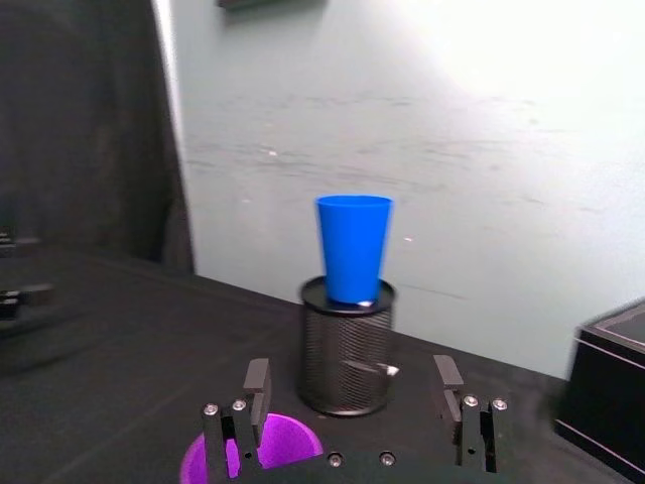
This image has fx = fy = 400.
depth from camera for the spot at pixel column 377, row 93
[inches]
27.7 inches

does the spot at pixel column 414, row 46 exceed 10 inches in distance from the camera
Yes

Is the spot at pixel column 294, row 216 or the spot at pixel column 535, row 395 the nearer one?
The spot at pixel column 535, row 395

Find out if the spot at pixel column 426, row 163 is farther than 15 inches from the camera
Yes

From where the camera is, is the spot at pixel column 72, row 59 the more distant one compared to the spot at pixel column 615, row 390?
Yes

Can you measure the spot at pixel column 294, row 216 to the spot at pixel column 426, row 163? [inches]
12.5 inches

